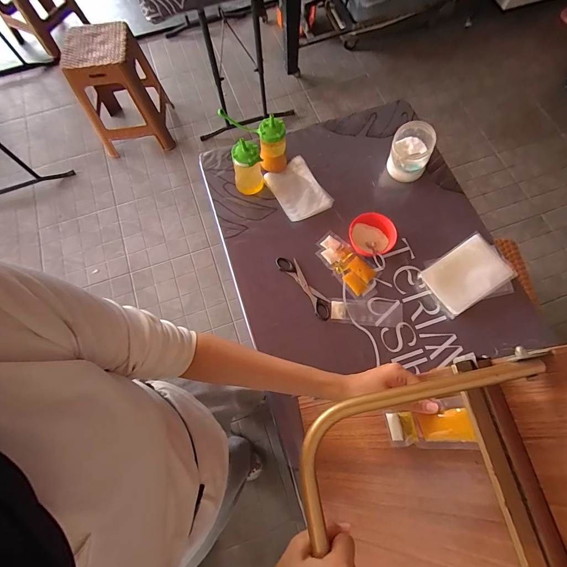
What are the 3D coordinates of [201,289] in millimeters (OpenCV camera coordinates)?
(-380, 30, 1478)

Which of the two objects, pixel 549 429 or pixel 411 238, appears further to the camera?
pixel 411 238

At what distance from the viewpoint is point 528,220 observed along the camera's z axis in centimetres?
154.9

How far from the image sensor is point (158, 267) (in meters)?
1.516

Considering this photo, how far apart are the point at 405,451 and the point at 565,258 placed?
5.219 feet

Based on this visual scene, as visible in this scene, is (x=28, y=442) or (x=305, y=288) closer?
(x=28, y=442)

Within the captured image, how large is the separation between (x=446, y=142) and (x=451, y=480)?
5.938 ft

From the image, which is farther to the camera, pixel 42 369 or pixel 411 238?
pixel 411 238

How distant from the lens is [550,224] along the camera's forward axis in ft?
5.042

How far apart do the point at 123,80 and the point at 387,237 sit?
138.2cm

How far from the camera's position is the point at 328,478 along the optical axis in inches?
21.09

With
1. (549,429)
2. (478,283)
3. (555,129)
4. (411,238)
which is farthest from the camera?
(555,129)

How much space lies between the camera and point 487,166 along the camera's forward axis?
164.9cm

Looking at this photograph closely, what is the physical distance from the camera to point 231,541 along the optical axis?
1134 millimetres

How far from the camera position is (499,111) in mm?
1722

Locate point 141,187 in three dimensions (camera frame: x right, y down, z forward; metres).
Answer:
(-0.760, -0.515, 1.695)

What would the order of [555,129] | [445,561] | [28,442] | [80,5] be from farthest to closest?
[80,5], [555,129], [445,561], [28,442]

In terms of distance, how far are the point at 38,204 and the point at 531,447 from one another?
211.6 cm

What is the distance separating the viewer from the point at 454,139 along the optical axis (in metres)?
1.719

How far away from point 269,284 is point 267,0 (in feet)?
6.671

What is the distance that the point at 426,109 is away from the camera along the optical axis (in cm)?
176.8

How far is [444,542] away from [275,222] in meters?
0.631

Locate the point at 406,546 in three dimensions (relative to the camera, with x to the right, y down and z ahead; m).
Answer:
(0.164, 0.351, 0.423)
